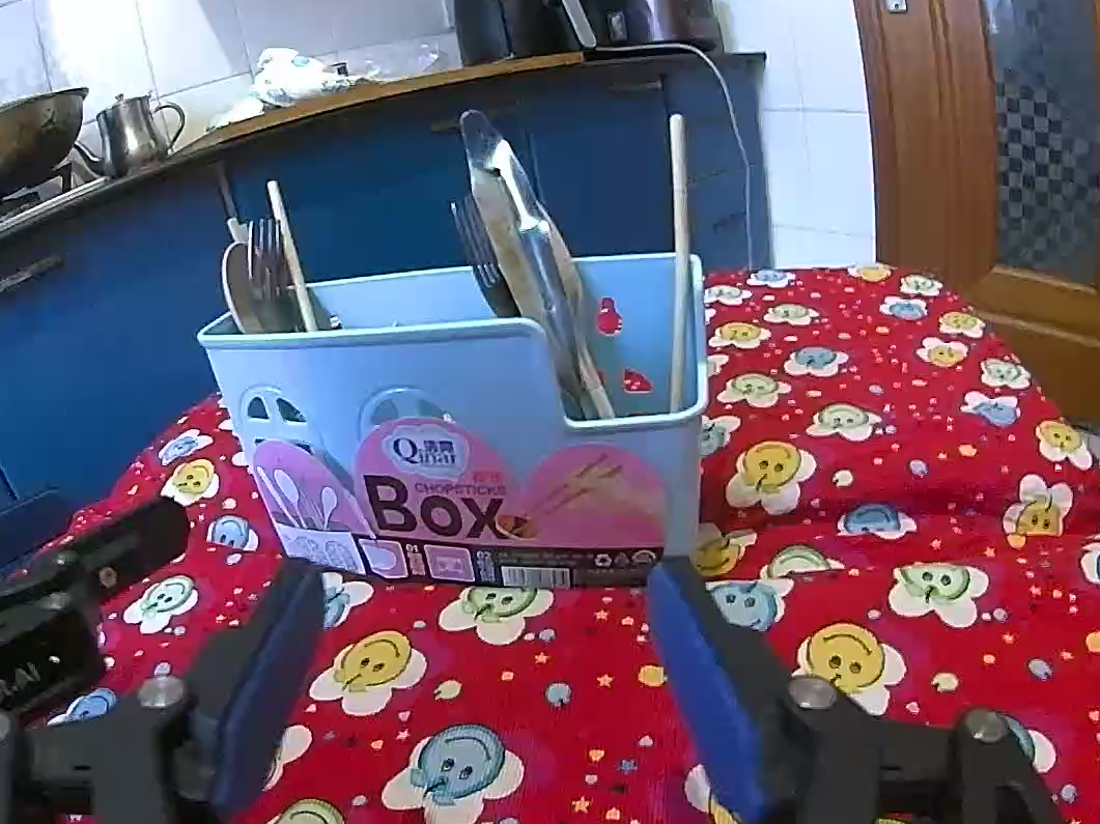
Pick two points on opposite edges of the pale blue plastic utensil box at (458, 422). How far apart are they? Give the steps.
True span ≈ 12.5 cm
Edge pixels: (447, 268), (471, 582)
Span in pixels = √((471 - 447)² + (582 - 268)²) = 315 px
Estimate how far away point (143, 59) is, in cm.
93.8
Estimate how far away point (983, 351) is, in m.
0.300
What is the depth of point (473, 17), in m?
1.123
